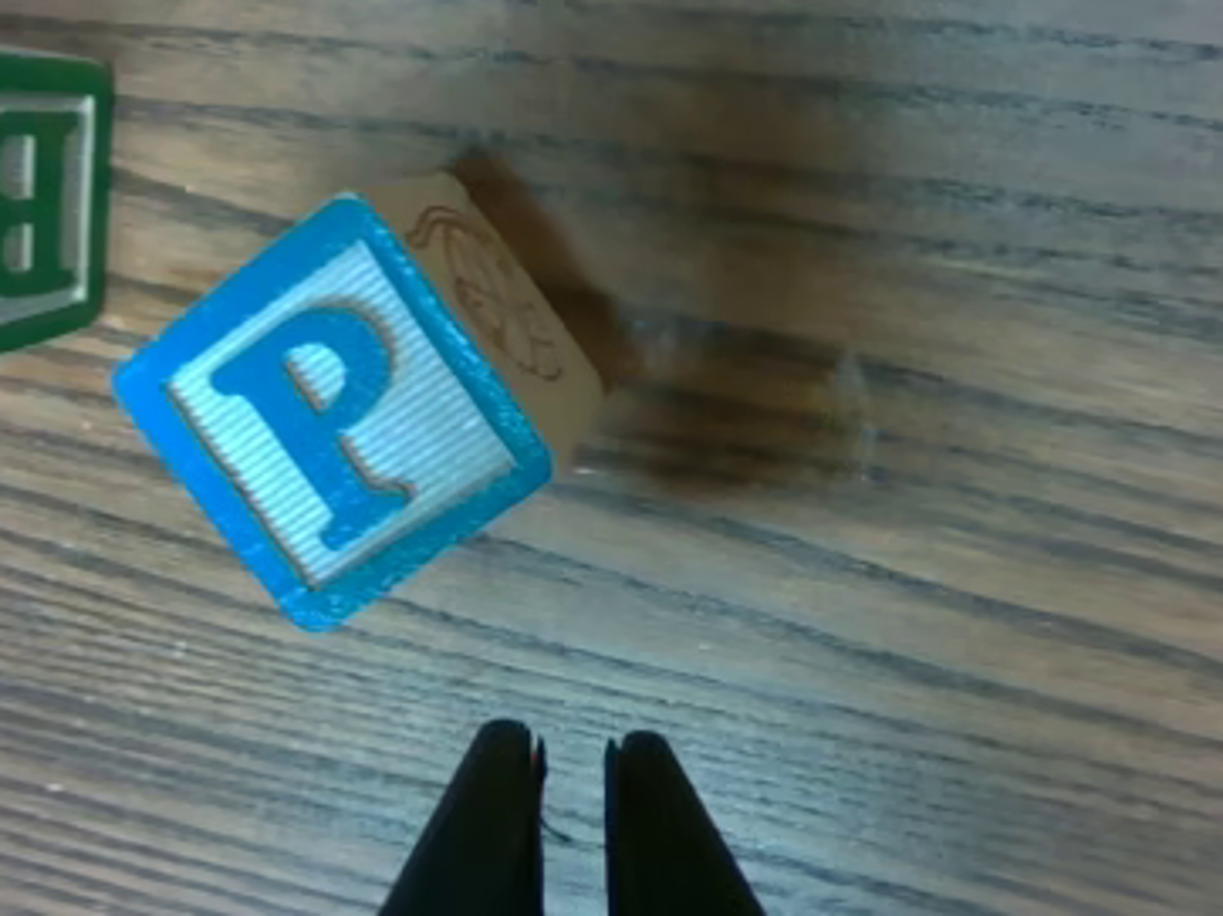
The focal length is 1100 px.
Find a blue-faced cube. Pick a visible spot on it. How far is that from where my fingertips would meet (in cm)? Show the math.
Where the fingertips would meet: at (606, 787), depth ≈ 9.5 cm
Blue-faced cube: at (359, 400), depth ≈ 9.3 cm
Ahead = object depth - fingertip depth = 9.3 - 9.5 = -0.2 cm
Right of the fingertips ≈ -2.1 cm
Down from the fingertips ≈ -3.3 cm
Distance = √(ahead² + right² + down²) = √((-0.2)² + (-2.1)² + (-3.3)²) = 3.9 cm
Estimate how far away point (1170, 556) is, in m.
0.12
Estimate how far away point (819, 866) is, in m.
0.13
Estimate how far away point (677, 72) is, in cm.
11.3
